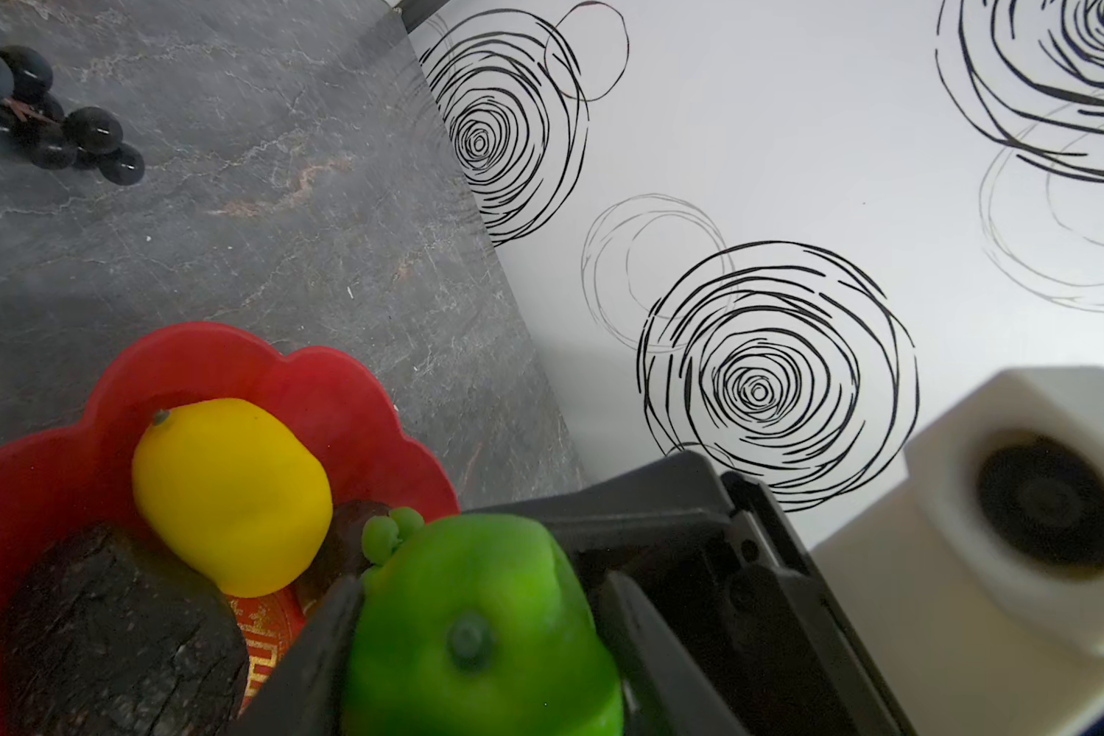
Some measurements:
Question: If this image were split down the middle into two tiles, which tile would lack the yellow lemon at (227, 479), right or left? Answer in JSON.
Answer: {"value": "right"}

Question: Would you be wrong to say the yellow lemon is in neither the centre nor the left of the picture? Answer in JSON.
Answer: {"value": "yes"}

